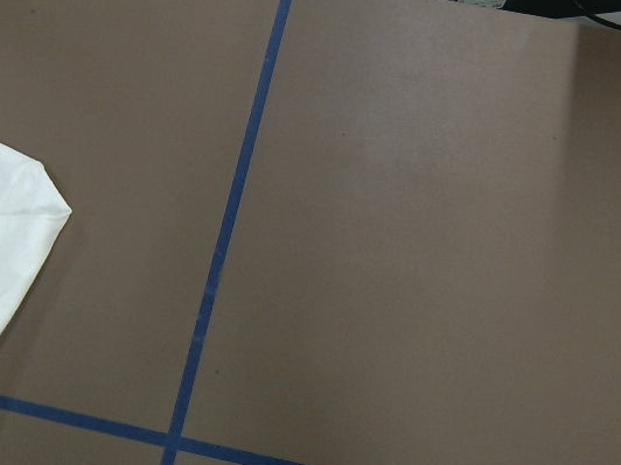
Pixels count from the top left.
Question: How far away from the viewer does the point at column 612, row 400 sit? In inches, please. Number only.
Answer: 15.8

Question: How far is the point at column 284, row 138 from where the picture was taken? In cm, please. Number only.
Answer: 45.0

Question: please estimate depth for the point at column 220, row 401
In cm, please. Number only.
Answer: 41.6

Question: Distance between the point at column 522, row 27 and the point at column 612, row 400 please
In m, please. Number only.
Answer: 0.312

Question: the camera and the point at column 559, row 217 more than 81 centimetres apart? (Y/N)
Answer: N

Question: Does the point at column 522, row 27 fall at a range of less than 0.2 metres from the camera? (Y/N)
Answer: N

